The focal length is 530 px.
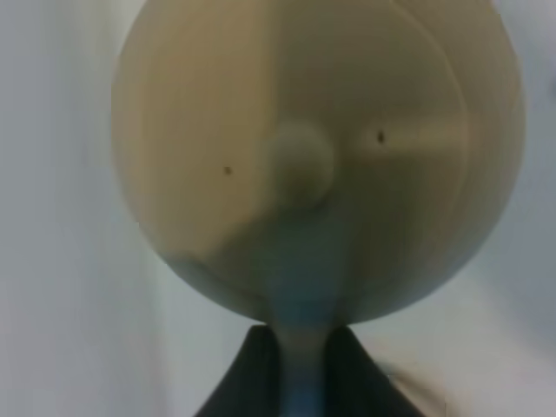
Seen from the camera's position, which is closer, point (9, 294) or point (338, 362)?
point (338, 362)

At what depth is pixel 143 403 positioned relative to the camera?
42.8 cm

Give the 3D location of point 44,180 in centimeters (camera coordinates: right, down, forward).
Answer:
(-17.9, -2.4, 40.0)

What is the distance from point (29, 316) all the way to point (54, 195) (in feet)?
0.332

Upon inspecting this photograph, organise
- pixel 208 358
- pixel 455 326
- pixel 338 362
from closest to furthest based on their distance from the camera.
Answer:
pixel 338 362, pixel 455 326, pixel 208 358

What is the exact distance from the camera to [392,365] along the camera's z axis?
0.294m

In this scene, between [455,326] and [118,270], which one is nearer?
[455,326]

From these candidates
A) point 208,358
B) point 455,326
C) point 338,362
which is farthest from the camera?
point 208,358

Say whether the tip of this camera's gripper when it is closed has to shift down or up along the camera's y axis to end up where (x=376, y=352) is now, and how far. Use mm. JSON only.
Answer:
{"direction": "down", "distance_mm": 49}

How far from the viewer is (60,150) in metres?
0.394

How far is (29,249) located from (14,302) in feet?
0.141

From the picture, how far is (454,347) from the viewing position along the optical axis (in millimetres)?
271

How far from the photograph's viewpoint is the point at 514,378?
0.844ft

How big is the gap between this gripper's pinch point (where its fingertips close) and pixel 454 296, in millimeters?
161

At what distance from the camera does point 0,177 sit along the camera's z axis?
1.270ft

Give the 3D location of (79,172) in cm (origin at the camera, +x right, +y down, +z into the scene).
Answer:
(-15.1, -2.9, 39.3)

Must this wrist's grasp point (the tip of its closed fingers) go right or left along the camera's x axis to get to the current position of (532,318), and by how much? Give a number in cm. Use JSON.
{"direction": "right", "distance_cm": 11.1}

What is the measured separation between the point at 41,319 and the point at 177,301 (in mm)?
129

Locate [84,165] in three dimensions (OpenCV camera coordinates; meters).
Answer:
(-0.145, -0.034, 0.388)

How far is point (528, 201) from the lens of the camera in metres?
0.229

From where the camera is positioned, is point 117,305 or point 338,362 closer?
point 338,362

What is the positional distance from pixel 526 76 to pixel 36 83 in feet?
1.048

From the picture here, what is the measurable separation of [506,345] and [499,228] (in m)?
0.059

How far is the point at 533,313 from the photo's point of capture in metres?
0.242

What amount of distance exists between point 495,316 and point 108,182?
269 mm

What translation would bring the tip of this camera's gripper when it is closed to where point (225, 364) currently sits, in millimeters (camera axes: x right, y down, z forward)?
(-43, 77, 247)

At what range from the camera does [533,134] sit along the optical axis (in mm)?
220
